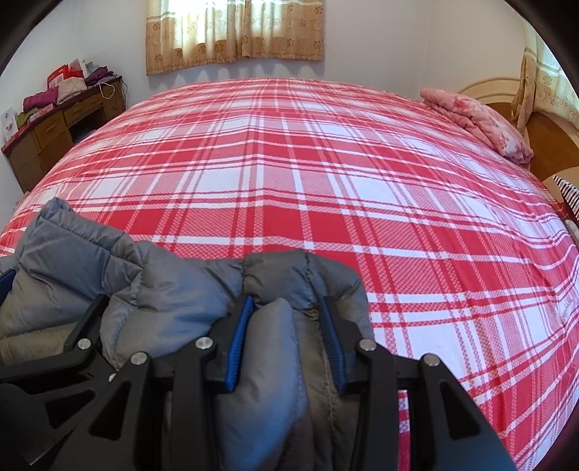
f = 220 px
Query: What's the camera depth reading for the point at 388,234, in cm?
Result: approx. 16.6 cm
Query: Measure the straight-line distance from the point at 259,359 to the point at 388,234. Give it in cm.
Result: approx. 14.2 cm
Query: How far away from the viewer does the point at 174,303 sit, in cm?
Result: approx. 8.9 cm
Query: How much more distant than the point at 427,97 is the point at 401,73, in cm?
Result: approx. 54.3 cm
Query: Which is at less depth: the point at 259,359 or the point at 409,88?
Result: the point at 259,359
Query: What distance is the point at 443,320 from the camera at, in cm?
Result: approx. 11.6 cm
